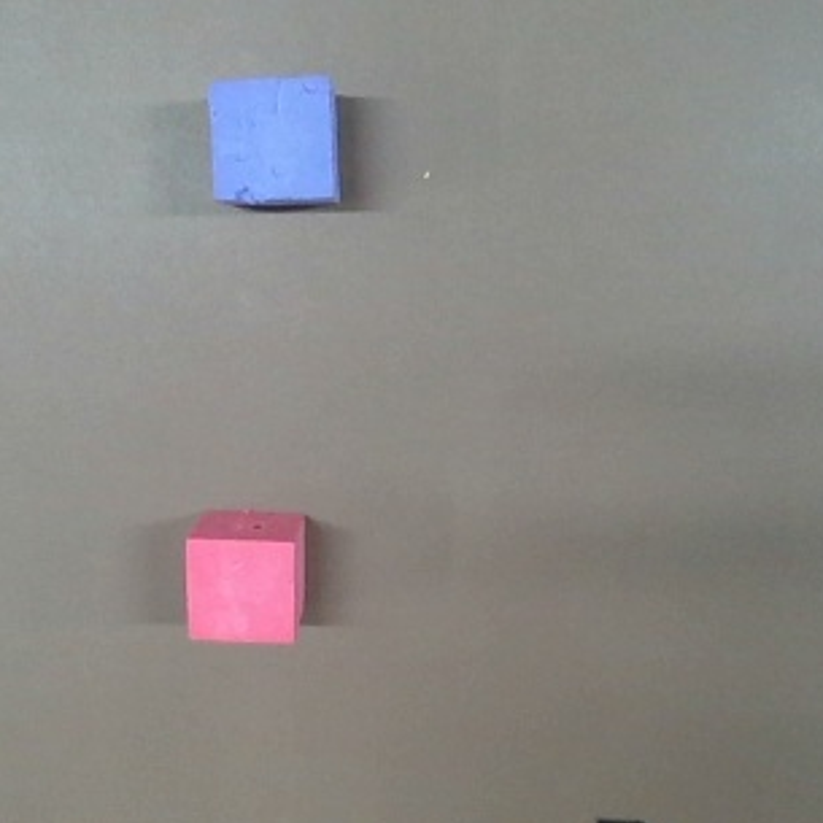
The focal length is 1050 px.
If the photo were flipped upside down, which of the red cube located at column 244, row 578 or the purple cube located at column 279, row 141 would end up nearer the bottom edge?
the purple cube
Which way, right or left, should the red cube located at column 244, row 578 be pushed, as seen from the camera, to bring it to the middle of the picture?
right
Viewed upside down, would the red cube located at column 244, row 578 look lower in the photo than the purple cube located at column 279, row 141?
no
